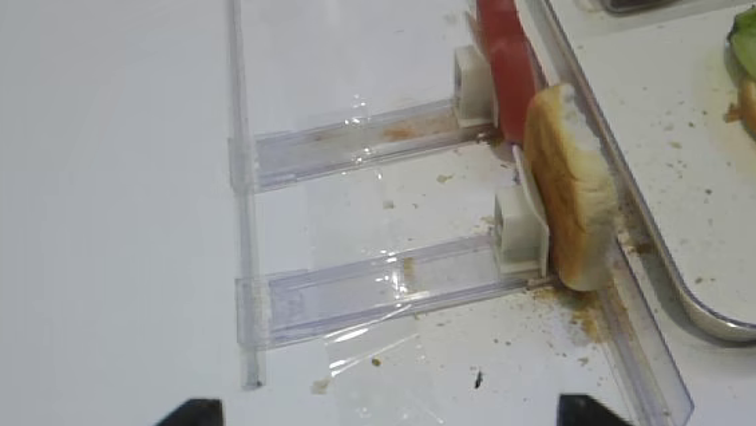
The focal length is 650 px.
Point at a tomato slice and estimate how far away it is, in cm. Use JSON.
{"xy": [518, 79], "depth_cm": 31.5}
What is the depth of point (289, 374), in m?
0.308
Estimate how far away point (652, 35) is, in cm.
39.4
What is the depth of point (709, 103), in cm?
35.9
